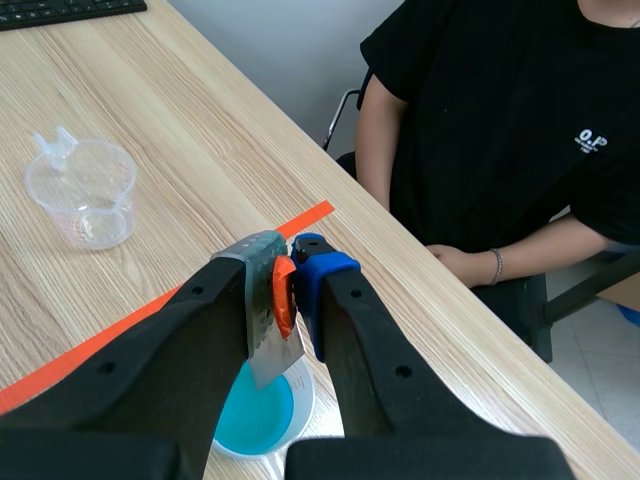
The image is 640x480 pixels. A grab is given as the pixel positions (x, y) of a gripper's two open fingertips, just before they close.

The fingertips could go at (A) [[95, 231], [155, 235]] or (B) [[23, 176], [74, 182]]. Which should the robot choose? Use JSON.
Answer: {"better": "B", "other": "finger_hits_object"}

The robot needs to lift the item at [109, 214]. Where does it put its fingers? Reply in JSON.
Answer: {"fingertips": [[71, 246], [75, 206]]}

